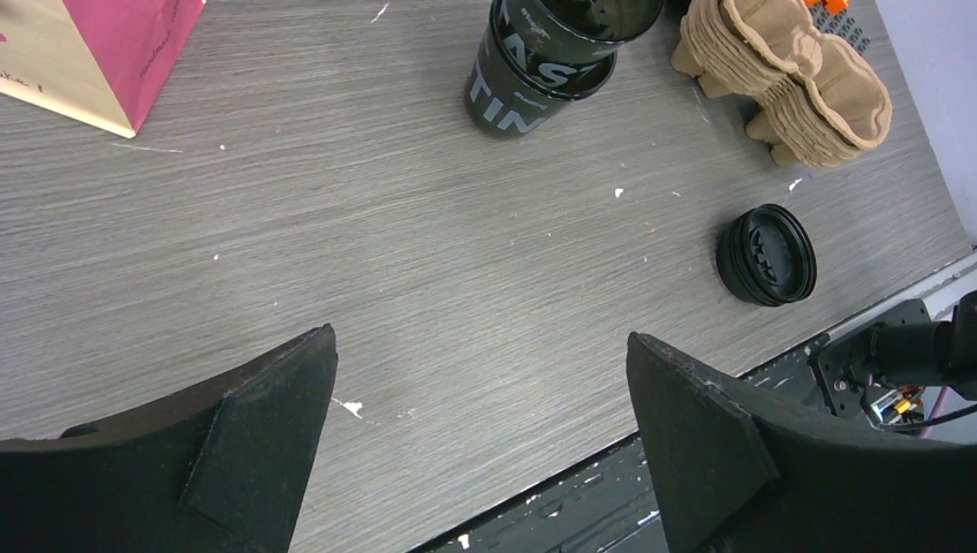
- the cup near <510, 103> left or right of hand: right
- fingertip distance (the black lid near <764, 254>): 39 centimetres
- distance from camera to the cup near <510, 103>: 33 centimetres
